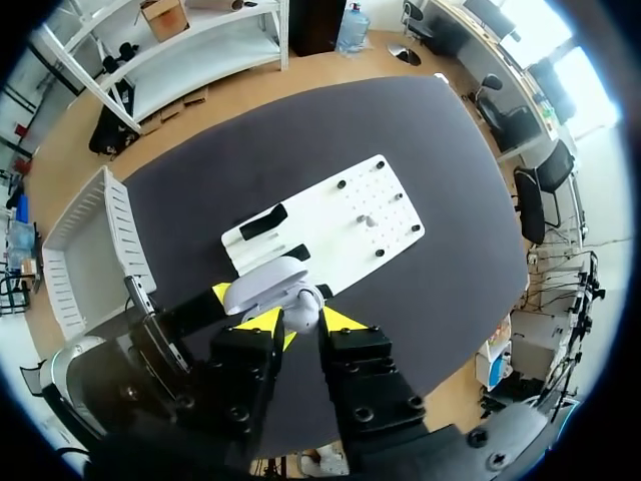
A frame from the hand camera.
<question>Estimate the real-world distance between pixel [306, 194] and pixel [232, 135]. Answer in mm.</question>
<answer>170 mm</answer>
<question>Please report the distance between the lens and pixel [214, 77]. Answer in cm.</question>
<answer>99.2 cm</answer>
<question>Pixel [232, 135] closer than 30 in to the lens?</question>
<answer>Yes</answer>
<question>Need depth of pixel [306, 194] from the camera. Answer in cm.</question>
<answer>31.5 cm</answer>
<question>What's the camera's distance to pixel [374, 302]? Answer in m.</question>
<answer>0.314 m</answer>
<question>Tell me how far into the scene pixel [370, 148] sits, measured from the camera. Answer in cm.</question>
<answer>34.1 cm</answer>
